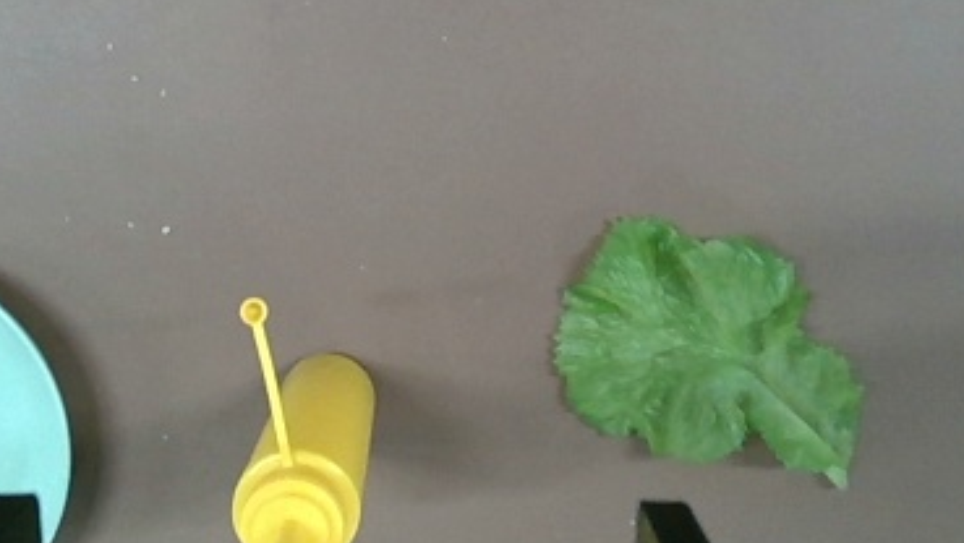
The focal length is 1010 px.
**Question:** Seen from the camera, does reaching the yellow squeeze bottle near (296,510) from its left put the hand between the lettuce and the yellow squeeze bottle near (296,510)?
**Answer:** no

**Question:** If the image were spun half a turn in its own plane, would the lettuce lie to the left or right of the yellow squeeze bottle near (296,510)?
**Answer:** left

